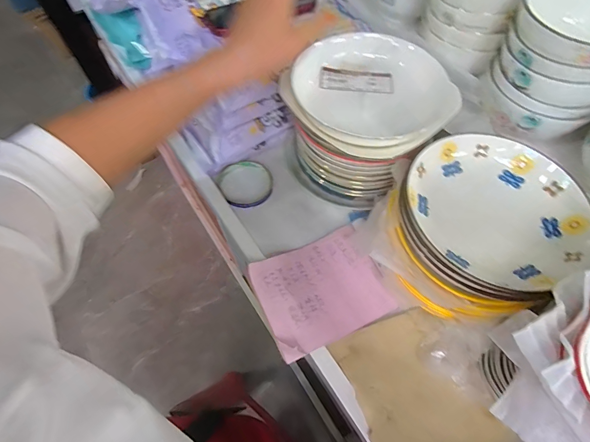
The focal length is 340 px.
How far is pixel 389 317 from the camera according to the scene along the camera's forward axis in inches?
16.83

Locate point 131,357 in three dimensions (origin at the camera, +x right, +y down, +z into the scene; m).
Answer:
(-0.493, 0.410, 1.011)

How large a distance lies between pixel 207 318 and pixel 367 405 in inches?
31.90

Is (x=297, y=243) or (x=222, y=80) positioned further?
(x=297, y=243)

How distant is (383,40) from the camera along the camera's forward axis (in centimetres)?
44.6

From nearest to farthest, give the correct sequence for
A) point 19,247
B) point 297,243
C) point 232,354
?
point 19,247 < point 297,243 < point 232,354

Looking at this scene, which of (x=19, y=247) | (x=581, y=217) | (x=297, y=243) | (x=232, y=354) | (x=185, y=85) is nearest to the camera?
(x=19, y=247)

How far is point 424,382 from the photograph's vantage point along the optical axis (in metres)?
0.377

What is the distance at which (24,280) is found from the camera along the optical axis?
0.235 meters

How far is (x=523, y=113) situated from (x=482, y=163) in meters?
0.065

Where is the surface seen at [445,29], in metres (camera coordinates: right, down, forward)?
(0.197, -0.252, 0.451)

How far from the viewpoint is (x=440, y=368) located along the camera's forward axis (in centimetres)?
38.3

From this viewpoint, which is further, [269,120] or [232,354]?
[232,354]

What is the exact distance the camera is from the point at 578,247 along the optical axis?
1.129 ft

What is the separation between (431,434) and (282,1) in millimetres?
458

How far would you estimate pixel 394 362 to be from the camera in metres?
0.395

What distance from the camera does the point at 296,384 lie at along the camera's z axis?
3.314ft

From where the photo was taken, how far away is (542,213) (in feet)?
1.253

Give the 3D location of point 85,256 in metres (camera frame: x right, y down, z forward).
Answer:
(-0.712, 0.120, 1.136)

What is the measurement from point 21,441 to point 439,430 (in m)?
0.364

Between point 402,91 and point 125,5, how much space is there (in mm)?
448

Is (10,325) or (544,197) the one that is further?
(544,197)

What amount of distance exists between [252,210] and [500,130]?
1.122 feet
